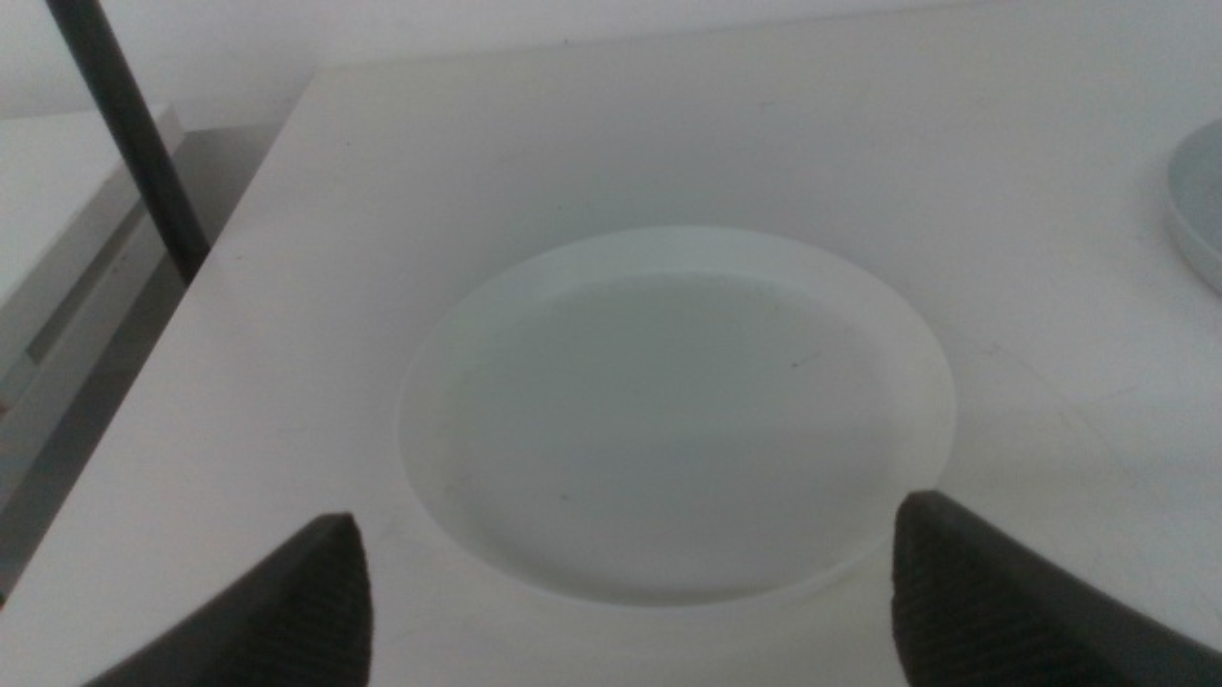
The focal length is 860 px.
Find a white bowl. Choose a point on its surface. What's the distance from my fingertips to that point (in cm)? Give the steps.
Where the fingertips would meet: pixel (639, 568), depth: about 11.9 cm
White bowl: pixel (678, 409), depth: about 30.7 cm
Forward = object depth - fingertip depth = 30.7 - 11.9 = 18.8 cm
Right of the fingertips: about 2.0 cm
Down from the fingertips: about -0.8 cm
Distance = sqrt(forward^2 + right^2 + down^2) = sqrt(18.8^2 + 2.0^2 + (-0.8)^2) = 18.9 cm
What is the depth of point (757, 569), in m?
0.251
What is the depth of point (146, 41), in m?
0.601
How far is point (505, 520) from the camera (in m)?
0.274
